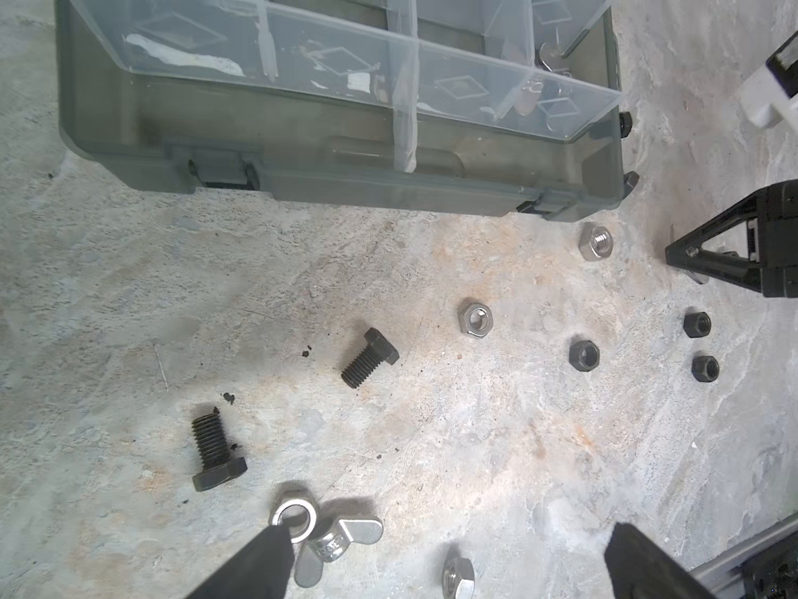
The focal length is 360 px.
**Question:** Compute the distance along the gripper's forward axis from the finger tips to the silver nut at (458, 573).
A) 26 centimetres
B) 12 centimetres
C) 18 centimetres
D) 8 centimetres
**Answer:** D

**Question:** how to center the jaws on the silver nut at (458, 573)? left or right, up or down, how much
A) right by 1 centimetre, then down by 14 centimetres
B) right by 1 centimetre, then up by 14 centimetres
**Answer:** A

